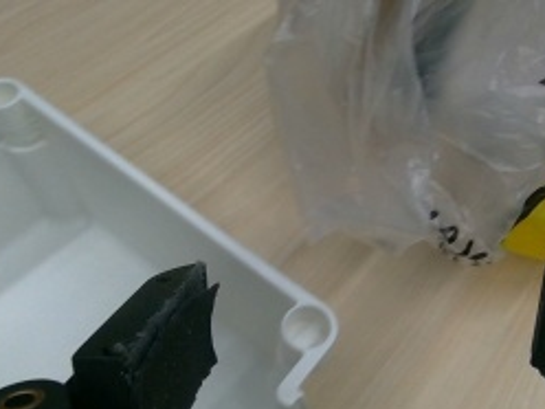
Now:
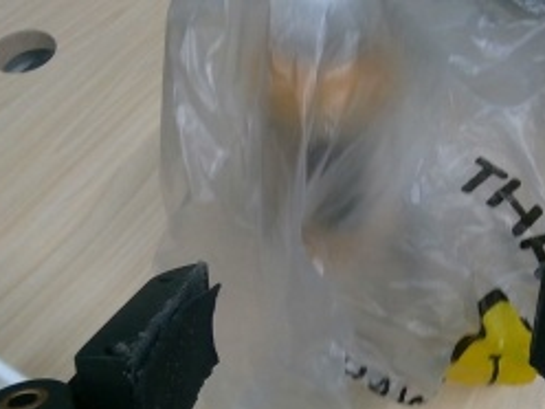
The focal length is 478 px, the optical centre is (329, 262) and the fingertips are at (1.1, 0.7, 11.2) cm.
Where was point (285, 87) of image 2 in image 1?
out of view
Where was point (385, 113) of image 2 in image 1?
out of view
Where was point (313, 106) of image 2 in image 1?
out of view
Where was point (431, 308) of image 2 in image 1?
[512, 152]
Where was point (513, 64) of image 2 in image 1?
out of view
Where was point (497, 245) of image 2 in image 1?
out of view
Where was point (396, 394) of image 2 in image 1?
[462, 246]
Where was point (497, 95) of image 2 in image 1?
out of view
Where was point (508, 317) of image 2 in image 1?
out of view
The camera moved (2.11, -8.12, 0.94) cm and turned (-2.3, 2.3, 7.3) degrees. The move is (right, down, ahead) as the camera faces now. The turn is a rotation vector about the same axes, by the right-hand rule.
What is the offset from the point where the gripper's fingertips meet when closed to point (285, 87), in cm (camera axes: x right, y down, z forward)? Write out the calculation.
In image 1: out of view, so can't triangulate
Depth ≈ 17.8 cm
Right of the camera = (x - centre x) * depth / focal length = (285 - 329) * 17.8 / 478 = -1.6 cm
Down from the camera = (y - centre y) * depth / focal length = (87 - 262) * 17.8 / 478 = -6.5 cm
From the fingertips = (right, down, depth) - fingertips = (-1.6, -6.5, 17.8) - (1.1, 0.7, 11.2) = (-2.7, -7.2, 6.6) cm
Between the fingers? no
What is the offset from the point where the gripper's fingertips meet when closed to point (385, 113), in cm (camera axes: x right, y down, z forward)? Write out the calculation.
In image 1: out of view, so can't triangulate
Depth ≈ 19.9 cm
Right of the camera = (x - centre x) * depth / focal length = (385 - 329) * 19.9 / 478 = 2.3 cm
Down from the camera = (y - centre y) * depth / focal length = (113 - 262) * 19.9 / 478 = -6.2 cm
From the fingertips = (right, down, depth) - fingertips = (2.3, -6.2, 19.9) - (1.1, 0.7, 11.2) = (1.2, -6.9, 8.7) cm
Between the fingers? no
